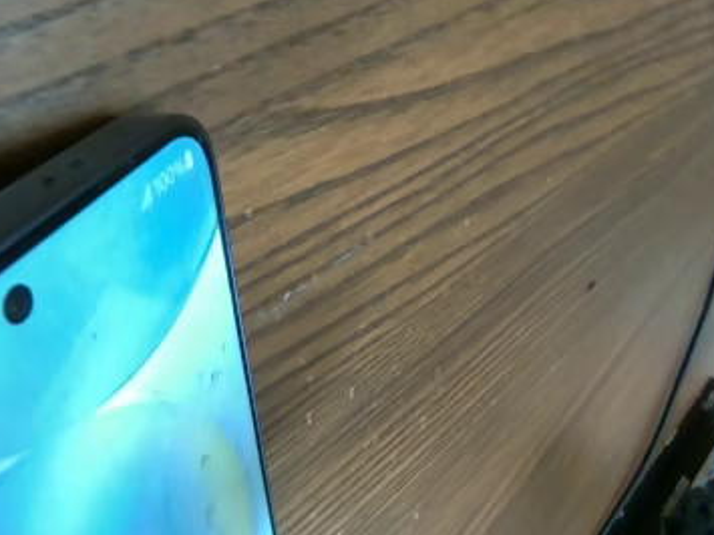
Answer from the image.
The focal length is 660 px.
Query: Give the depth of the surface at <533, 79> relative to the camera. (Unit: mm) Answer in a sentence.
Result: The scene depth at the surface at <533, 79> is 152 millimetres.
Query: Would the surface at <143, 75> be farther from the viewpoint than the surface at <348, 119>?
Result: no
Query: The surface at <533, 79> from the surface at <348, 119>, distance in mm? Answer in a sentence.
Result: As the crow flies, the surface at <533, 79> to the surface at <348, 119> is 62 millimetres.
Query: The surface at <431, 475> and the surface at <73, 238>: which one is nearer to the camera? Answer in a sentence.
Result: In the comparison between the surface at <431, 475> and the surface at <73, 238>, the closer to the camera is the surface at <73, 238>.
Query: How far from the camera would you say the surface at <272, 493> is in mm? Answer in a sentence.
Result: From the lens, the surface at <272, 493> is about 129 millimetres away.
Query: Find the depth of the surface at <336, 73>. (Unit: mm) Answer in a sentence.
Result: The depth of the surface at <336, 73> is 105 millimetres.
